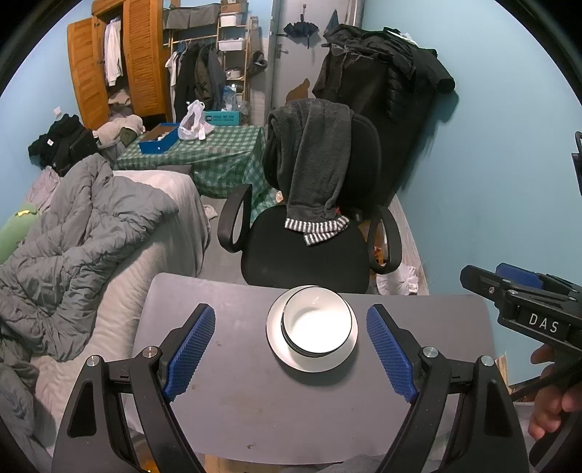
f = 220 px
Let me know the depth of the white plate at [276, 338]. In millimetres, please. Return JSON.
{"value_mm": 373}
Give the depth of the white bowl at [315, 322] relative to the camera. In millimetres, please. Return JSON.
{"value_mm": 342}
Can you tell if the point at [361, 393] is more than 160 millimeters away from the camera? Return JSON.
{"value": true}
